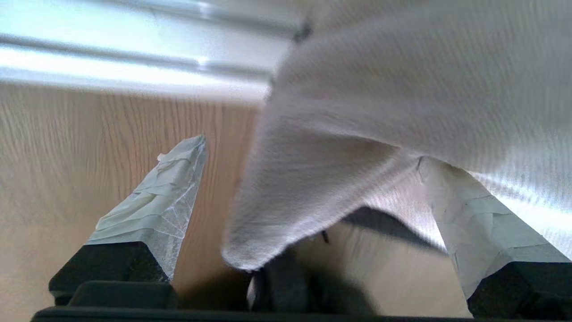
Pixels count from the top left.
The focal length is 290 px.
1. Estimate how far pixel 245,19 lies from pixel 248,34 in the physical scene. (in cm)
1.1 cm
2. What is the distance between the camera and pixel 245,19? (in cm)
22.4 cm
3. what is distance of pixel 248,34 to the camera
(in cm)
23.1 cm
